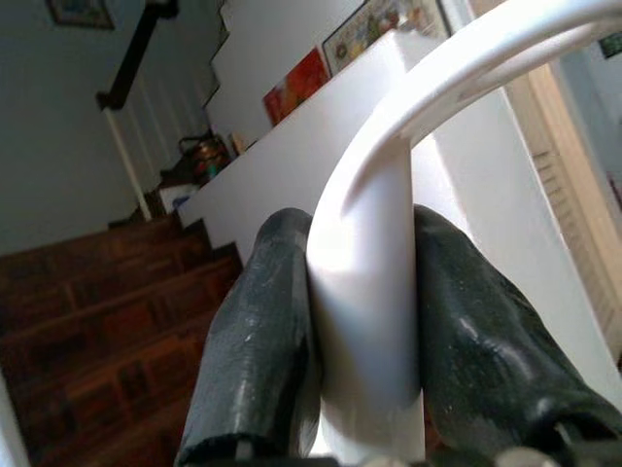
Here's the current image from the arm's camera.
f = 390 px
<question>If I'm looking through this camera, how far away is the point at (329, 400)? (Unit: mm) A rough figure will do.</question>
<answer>73 mm</answer>
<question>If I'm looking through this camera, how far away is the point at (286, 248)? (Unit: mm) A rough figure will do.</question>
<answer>74 mm</answer>
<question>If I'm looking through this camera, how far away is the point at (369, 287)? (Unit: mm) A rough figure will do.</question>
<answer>67 mm</answer>
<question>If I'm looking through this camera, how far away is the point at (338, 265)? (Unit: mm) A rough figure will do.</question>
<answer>68 mm</answer>
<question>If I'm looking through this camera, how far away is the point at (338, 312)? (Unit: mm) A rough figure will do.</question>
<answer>68 mm</answer>
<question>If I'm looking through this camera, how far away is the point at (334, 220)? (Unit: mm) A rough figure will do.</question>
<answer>69 mm</answer>
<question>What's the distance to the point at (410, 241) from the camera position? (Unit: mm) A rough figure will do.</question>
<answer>67 mm</answer>
